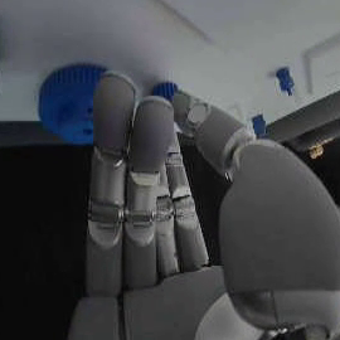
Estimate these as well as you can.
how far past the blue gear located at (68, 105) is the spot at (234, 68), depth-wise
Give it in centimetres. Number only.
2.7

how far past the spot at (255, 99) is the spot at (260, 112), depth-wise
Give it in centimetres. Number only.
4.4

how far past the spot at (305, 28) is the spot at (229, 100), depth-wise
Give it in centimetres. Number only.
8.9

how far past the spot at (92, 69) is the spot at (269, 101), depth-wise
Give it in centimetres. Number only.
9.7

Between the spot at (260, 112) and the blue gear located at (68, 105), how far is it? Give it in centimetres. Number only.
22.9

